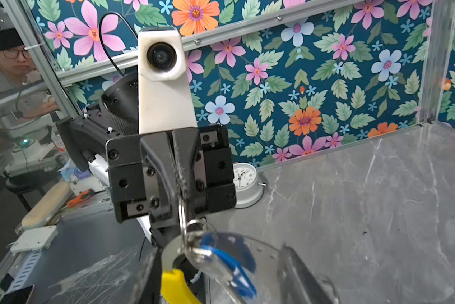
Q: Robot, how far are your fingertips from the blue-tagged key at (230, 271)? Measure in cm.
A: approximately 1.5 cm
